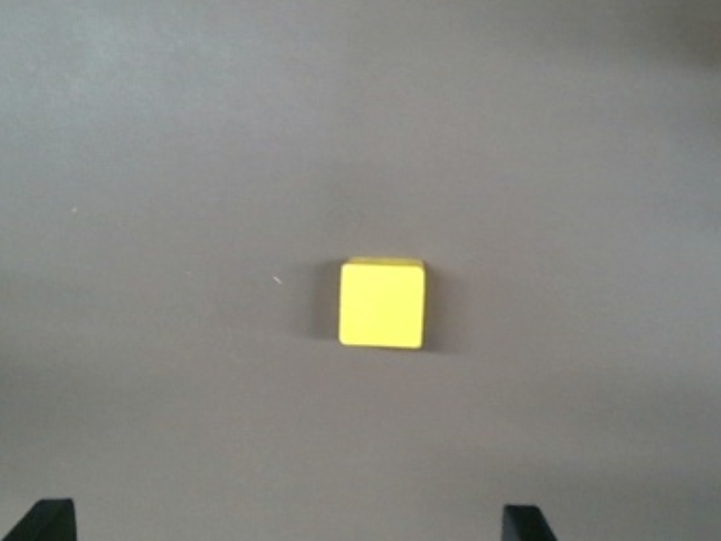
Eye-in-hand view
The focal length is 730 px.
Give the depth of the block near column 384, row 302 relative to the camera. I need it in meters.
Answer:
I'd estimate 0.435 meters.
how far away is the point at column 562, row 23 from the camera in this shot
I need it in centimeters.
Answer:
45.8 centimeters from the camera.
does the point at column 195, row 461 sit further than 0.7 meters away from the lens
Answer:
no
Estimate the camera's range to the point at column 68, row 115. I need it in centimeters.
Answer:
Roughly 49.0 centimeters from the viewpoint.
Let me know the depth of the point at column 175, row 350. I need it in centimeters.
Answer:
50.4 centimeters.
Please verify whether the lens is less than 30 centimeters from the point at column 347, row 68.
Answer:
no
